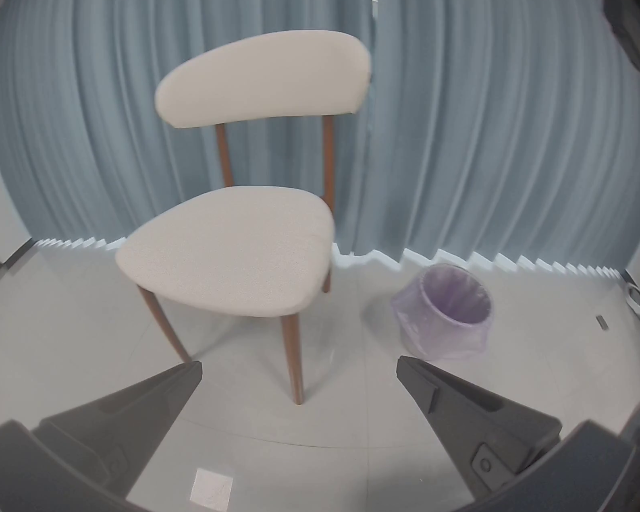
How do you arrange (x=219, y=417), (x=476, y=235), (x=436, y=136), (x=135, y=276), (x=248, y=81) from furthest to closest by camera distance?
(x=476, y=235) → (x=436, y=136) → (x=219, y=417) → (x=248, y=81) → (x=135, y=276)

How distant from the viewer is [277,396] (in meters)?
0.499

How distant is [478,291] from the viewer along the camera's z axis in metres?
0.532

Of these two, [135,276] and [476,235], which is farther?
[476,235]

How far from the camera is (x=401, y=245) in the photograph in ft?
2.903

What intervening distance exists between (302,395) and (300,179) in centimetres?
68.5

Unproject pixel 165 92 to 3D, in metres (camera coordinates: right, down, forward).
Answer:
(-0.327, -0.366, 0.307)

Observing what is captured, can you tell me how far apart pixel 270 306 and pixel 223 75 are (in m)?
0.492

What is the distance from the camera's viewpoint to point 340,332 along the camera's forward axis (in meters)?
0.677

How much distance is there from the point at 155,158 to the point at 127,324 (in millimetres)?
722

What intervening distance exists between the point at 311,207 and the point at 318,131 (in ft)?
1.251

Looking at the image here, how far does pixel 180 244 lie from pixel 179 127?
32.6 cm

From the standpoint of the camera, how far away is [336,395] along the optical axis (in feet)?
1.680

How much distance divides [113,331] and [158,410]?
3.044 feet

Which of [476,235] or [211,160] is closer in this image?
[211,160]

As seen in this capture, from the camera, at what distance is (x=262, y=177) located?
726 millimetres

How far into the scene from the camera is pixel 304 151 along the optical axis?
0.664 meters

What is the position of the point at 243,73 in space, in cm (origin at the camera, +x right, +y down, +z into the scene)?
(-15.0, -39.0, 33.4)

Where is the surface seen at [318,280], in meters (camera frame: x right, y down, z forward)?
(-0.001, 0.033, 0.274)

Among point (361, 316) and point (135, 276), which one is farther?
point (361, 316)

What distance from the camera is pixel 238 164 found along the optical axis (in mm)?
731

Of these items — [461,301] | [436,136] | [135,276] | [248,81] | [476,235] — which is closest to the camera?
[135,276]

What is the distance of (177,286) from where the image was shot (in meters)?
0.235
